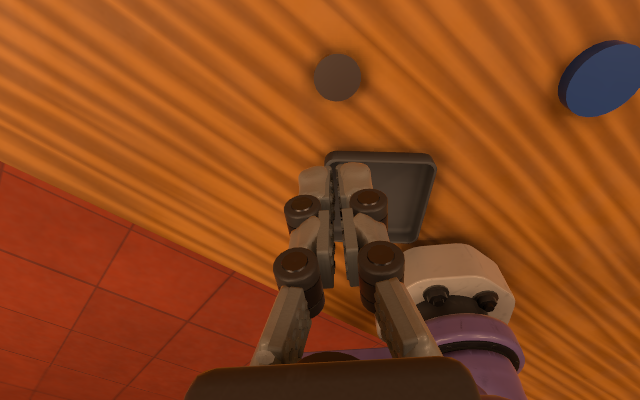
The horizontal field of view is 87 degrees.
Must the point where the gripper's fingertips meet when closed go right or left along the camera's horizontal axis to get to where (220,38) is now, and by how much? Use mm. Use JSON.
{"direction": "left", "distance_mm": 81}

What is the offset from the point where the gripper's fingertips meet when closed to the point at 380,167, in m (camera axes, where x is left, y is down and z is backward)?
(-0.051, -0.031, -0.189)

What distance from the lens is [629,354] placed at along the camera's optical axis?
0.526 meters

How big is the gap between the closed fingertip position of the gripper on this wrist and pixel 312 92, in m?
0.174

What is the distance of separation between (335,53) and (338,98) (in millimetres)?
33

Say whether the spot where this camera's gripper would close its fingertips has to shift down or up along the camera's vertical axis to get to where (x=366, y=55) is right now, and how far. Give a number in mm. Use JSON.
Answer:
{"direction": "up", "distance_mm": 112}

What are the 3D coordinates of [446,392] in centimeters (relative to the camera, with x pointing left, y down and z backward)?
(-1.2, 1.9, -3.3)

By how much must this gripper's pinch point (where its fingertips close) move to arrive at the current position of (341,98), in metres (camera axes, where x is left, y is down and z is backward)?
(-0.011, -0.080, -0.137)

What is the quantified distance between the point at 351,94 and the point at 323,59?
0.112 feet

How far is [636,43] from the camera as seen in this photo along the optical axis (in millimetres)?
255

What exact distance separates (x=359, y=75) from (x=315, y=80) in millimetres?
33

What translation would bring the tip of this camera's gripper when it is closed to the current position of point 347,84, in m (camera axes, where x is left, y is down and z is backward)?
(-0.015, -0.089, -0.131)

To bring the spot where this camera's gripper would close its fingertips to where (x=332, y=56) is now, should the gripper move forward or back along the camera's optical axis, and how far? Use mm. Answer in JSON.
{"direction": "forward", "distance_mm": 118}

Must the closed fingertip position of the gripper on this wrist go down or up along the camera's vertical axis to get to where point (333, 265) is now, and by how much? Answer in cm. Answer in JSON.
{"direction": "down", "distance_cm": 2.1}

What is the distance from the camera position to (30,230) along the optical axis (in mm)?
1438

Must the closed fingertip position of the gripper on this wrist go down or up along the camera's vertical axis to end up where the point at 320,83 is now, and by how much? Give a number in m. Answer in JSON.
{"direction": "up", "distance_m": 0.090}

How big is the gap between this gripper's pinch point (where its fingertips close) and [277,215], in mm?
236

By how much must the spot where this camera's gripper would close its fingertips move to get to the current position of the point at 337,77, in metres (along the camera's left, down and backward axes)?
(-0.007, -0.093, -0.128)

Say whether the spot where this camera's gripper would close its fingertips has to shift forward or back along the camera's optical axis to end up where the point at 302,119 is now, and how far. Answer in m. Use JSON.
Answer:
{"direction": "forward", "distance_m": 0.163}

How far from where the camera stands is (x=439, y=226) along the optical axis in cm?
36.8
